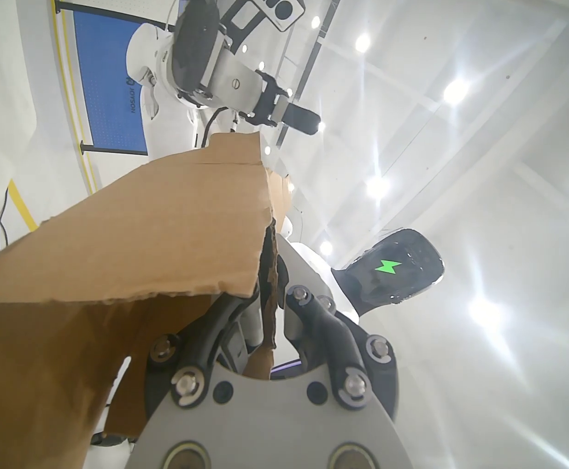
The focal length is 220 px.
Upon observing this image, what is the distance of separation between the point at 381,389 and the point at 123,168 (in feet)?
13.23

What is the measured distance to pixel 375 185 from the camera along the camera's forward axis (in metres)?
4.16

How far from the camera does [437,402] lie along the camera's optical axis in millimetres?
3241

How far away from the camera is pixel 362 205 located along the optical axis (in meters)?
4.41

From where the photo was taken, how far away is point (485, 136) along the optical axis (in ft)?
9.29

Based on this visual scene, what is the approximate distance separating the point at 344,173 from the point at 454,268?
2.55 m

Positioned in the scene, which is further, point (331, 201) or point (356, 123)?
point (331, 201)

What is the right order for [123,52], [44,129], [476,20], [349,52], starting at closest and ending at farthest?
1. [44,129]
2. [123,52]
3. [476,20]
4. [349,52]

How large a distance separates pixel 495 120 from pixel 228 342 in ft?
13.39

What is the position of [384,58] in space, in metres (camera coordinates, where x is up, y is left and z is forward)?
(2.991, -1.700, 3.680)

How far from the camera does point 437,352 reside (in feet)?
10.65

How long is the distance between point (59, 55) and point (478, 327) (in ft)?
18.51

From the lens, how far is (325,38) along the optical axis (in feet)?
14.19

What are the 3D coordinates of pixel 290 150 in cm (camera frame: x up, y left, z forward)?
(215.3, -15.1, 565.3)

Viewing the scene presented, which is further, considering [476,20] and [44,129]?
[476,20]

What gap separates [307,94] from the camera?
195.48 inches

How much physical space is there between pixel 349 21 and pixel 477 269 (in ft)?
15.45

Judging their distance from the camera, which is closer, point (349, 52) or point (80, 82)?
point (80, 82)

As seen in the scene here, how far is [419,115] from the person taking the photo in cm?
345.0

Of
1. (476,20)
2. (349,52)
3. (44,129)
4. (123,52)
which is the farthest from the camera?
(349,52)

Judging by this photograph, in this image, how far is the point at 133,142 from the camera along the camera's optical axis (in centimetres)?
280.6

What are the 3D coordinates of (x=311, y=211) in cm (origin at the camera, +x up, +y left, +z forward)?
(55.0, -64.8, 534.1)

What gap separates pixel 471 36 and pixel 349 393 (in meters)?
4.53
